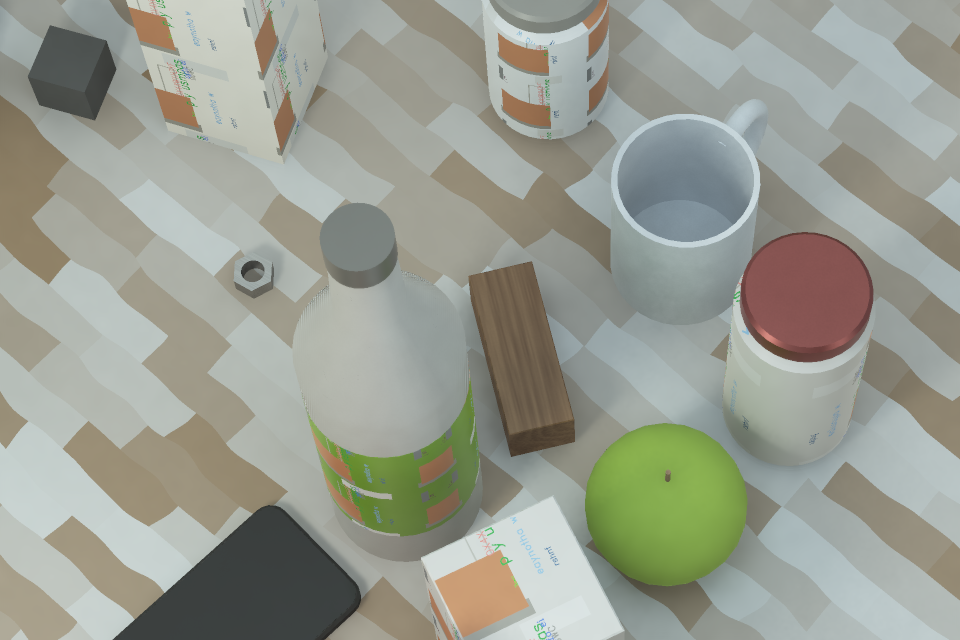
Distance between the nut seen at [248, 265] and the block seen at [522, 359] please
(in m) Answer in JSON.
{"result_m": 0.16}

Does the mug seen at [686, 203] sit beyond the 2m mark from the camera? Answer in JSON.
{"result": false}

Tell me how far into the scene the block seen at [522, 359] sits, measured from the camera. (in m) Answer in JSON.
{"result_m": 1.34}

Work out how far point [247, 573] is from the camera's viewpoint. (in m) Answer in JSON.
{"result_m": 1.32}

